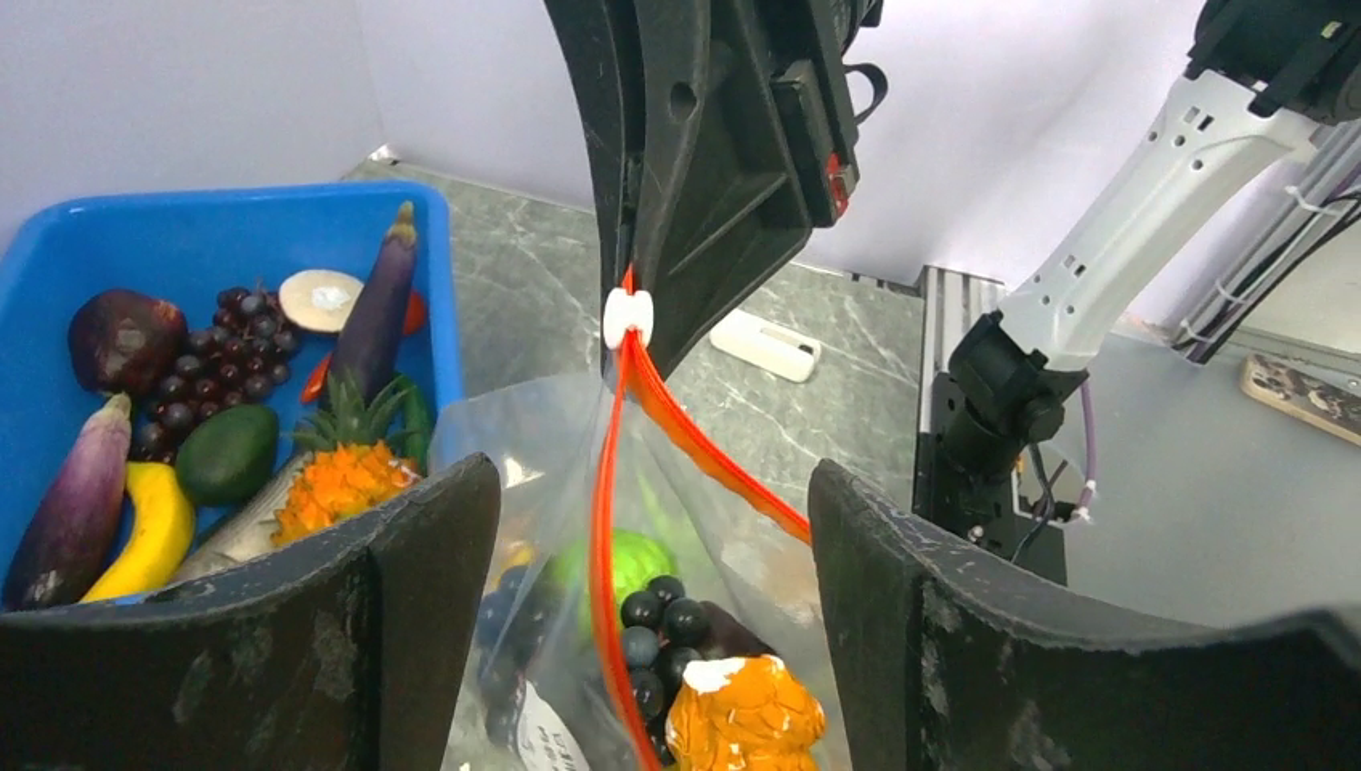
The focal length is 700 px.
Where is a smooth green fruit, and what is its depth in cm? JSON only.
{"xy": [223, 465], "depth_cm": 48.1}
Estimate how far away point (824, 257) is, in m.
0.854
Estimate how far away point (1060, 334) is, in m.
0.480
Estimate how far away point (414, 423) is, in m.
0.542
